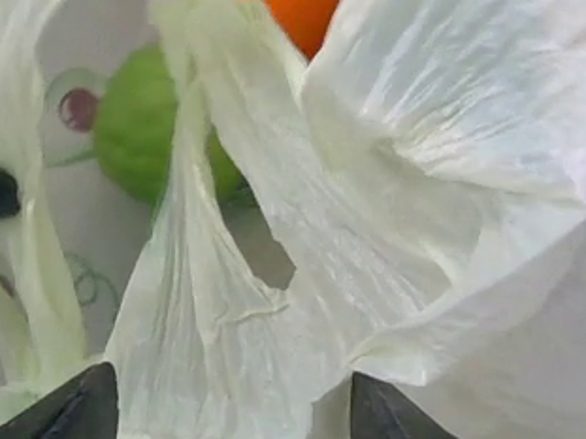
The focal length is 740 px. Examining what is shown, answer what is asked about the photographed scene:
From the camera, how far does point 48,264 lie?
0.23 meters

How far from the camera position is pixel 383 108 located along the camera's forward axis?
17.4 centimetres

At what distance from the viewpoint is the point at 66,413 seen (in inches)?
4.33

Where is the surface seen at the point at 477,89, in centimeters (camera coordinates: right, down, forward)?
(4.0, -2.8, 16.7)

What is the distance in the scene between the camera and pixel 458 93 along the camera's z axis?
0.553 ft

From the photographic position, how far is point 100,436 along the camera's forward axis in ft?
0.43

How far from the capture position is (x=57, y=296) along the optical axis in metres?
0.23

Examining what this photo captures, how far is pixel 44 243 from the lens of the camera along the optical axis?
0.737 feet

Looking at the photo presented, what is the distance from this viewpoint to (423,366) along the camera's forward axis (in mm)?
154

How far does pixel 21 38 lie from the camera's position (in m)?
0.21
